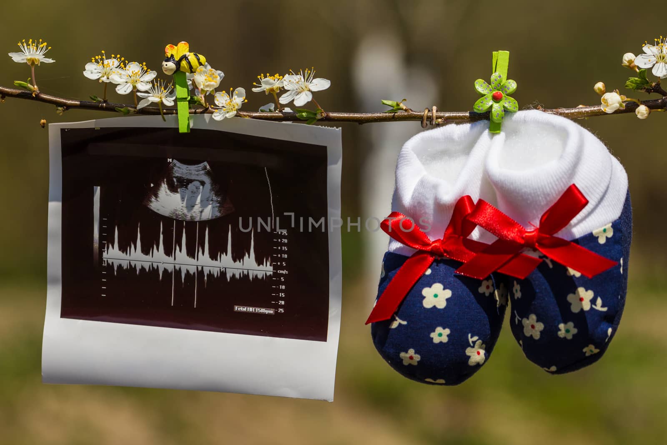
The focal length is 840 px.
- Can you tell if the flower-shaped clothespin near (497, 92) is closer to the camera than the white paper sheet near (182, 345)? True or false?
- True.
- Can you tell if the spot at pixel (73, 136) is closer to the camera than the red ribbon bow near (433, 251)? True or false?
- False.
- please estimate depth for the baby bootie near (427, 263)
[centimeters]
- The depth is 30cm.
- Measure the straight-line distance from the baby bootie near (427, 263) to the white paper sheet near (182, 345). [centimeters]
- Straight line: 12cm.
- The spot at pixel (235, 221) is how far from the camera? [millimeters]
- About 339mm from the camera.
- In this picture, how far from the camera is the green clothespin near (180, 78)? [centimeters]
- It's about 32cm away.
